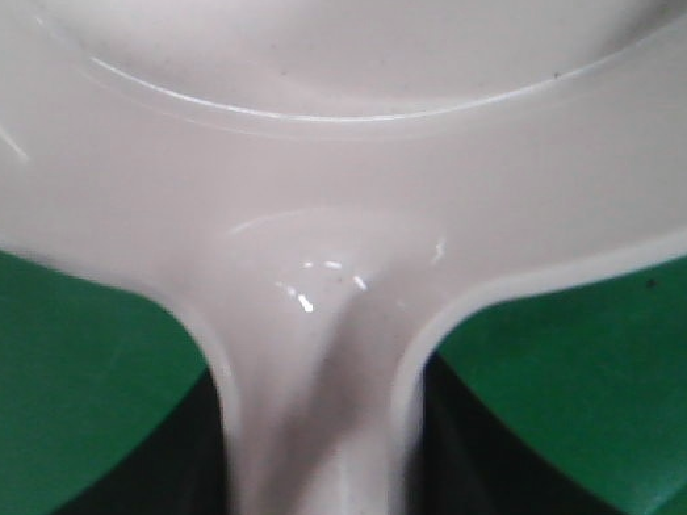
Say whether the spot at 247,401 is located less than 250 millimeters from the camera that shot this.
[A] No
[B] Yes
[B]

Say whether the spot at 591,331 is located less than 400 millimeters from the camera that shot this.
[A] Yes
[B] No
[A]

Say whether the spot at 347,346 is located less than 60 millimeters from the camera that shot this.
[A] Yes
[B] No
[B]

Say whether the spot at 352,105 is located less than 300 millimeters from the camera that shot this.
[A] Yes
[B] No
[A]

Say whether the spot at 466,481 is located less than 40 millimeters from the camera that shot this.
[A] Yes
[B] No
[B]

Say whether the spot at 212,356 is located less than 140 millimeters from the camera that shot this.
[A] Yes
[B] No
[A]

